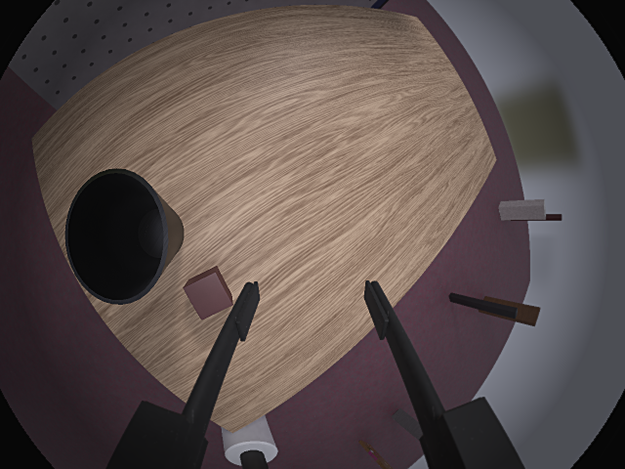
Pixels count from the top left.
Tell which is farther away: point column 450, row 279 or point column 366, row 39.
That's point column 450, row 279.
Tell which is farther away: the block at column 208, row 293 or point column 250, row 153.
That's point column 250, row 153.
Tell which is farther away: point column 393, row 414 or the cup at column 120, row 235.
That's point column 393, row 414.
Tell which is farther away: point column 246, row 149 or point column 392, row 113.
That's point column 392, row 113.
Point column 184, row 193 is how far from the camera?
20.5 centimeters.
